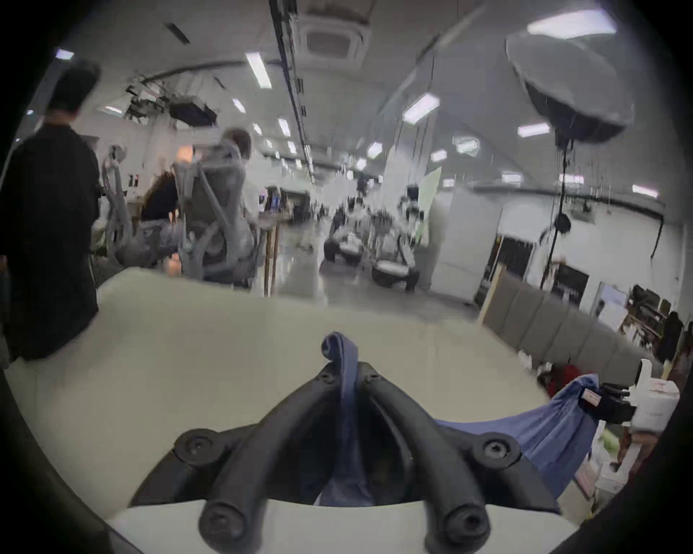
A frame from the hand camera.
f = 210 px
which nearer the surface at [497, 164] vs the surface at [431, 191] - the surface at [431, 191]
distance from camera to the surface at [495, 145] - 16ft
real distance the surface at [495, 145] to the surface at [447, 173] - 7ft
the surface at [316, 188] to the surface at [479, 323] dist - 23ft
estimated depth of the surface at [196, 300] - 2ft
